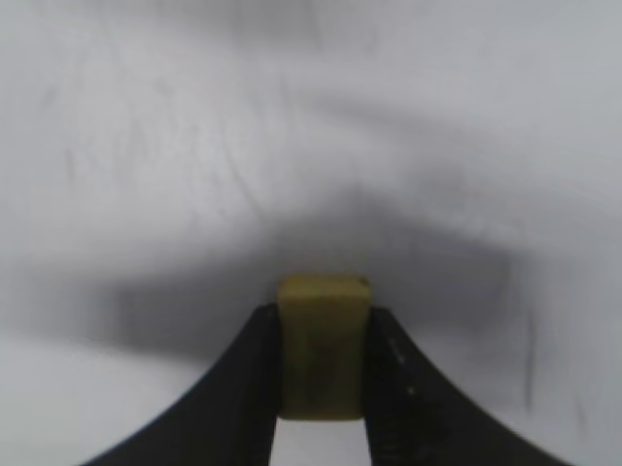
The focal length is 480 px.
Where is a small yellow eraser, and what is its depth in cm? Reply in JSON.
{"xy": [323, 310], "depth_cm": 11.1}
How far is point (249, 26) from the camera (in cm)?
10.5
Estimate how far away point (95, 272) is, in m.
0.120
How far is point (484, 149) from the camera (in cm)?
11.4
